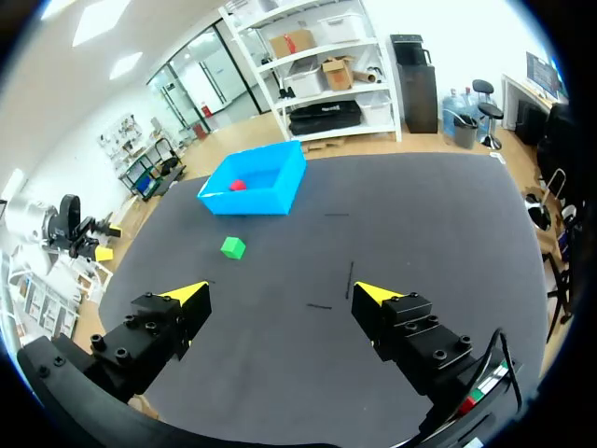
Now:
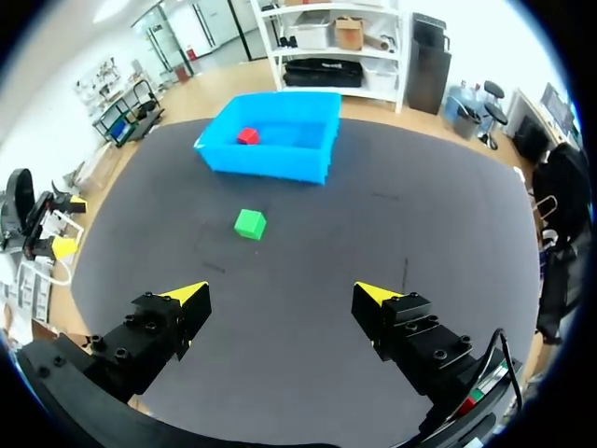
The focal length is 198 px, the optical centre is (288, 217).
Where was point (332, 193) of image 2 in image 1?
[294, 220]
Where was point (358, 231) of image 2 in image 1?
[311, 245]
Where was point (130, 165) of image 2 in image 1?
[154, 214]
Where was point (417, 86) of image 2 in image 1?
[411, 109]
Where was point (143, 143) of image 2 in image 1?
[163, 197]
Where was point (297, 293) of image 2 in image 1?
[261, 296]
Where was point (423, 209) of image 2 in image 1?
[373, 219]
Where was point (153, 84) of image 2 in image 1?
[173, 141]
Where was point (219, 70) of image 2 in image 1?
[233, 125]
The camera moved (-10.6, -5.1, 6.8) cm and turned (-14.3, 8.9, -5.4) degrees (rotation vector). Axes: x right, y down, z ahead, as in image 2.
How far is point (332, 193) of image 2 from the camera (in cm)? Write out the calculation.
Match in image 1: (294, 220)
Lens distortion: small
With the camera's turn undone = (294, 220) rotated by (14.3, -8.9, 5.4) degrees = (265, 169)
Shift in x = 265 - 332 = -67 px
Pixels from centre = 265 - 288 = -23 px
Depth = (focal length * move right - pixels from centre * move ahead) / shift = (198 * (-10.6) - (-23) * 6.8) / (-67) = (-2098.8 - (-156.4)) / (-67) = -1942.4 / (-67) = 29.0 cm
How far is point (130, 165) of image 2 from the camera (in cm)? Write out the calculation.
Match in image 1: (154, 214)
Lens distortion: too large to triangulate
Depth: about 47.6 cm
